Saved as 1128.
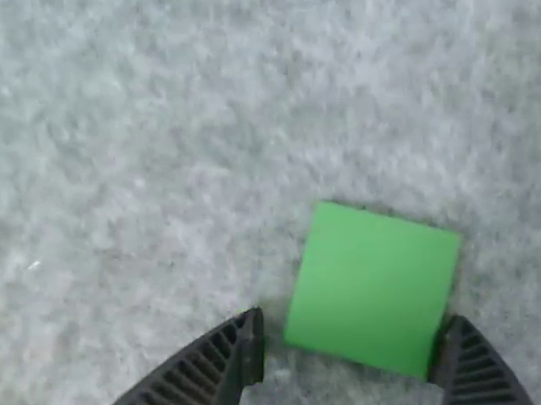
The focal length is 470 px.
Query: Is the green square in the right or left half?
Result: Right
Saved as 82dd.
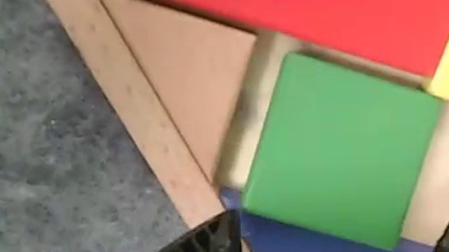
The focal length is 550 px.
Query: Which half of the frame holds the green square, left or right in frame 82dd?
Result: Right
